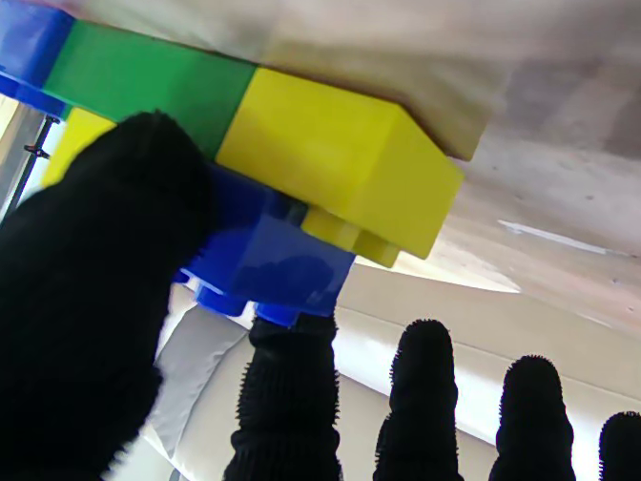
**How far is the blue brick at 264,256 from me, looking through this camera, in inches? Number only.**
3.5

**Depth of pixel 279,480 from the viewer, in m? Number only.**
0.108

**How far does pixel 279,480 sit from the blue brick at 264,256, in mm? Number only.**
51

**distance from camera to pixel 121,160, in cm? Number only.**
7.1

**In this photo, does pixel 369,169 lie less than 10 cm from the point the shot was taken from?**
yes

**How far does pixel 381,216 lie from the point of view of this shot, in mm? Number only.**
83

